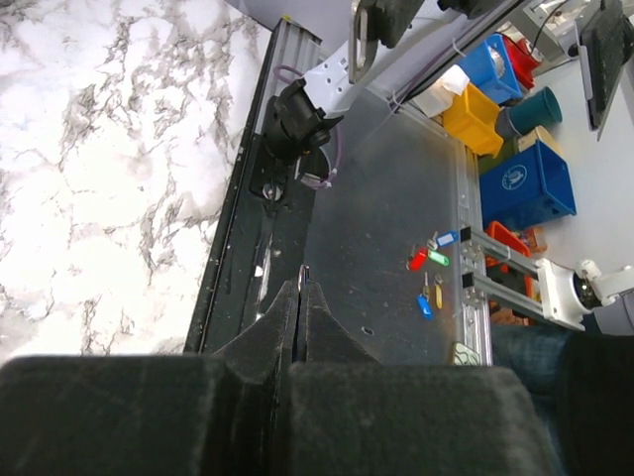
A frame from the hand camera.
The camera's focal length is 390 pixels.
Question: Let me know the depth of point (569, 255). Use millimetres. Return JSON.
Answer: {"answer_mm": 2202}

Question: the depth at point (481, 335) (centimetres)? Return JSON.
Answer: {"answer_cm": 80.4}

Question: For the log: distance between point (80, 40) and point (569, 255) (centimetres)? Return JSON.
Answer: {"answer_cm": 245.5}

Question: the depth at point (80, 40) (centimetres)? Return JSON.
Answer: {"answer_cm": 51.8}

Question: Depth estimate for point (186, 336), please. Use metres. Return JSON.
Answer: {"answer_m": 0.476}

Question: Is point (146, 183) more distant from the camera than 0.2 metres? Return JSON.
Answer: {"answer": true}

